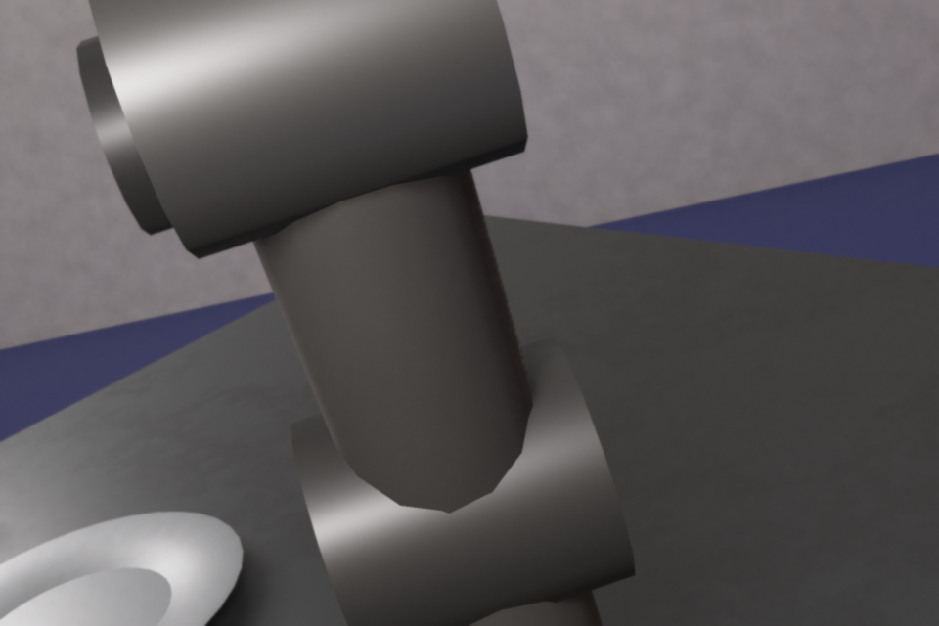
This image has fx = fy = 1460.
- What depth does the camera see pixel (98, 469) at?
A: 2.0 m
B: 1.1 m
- B
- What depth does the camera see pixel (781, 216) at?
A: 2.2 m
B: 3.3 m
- B
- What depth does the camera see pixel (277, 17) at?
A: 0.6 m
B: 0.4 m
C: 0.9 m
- B
